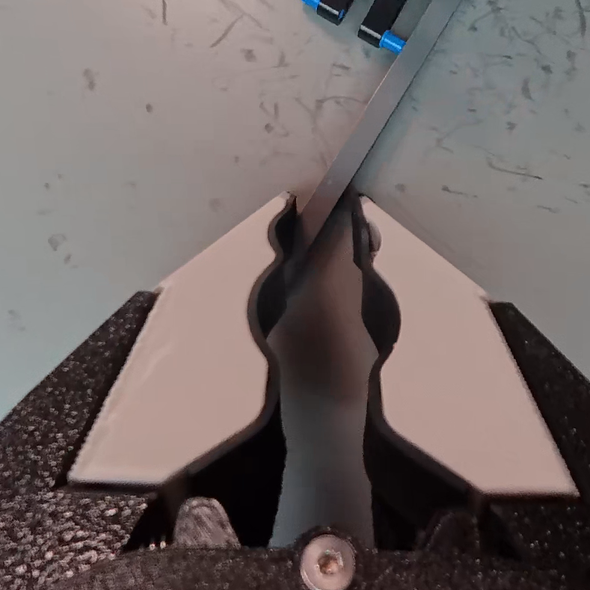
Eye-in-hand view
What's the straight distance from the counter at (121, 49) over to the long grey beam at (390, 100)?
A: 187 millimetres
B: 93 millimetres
B: 93 millimetres
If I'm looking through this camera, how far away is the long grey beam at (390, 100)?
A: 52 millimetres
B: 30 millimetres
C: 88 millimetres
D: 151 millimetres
D: 151 millimetres
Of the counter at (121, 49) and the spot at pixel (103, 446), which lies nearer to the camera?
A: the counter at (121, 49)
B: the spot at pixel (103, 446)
B: the spot at pixel (103, 446)
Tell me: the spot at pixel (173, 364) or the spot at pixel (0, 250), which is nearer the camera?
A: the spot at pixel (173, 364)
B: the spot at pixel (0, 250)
A: the spot at pixel (173, 364)
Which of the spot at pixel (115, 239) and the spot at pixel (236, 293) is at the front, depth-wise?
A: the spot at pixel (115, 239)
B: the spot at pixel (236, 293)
B: the spot at pixel (236, 293)
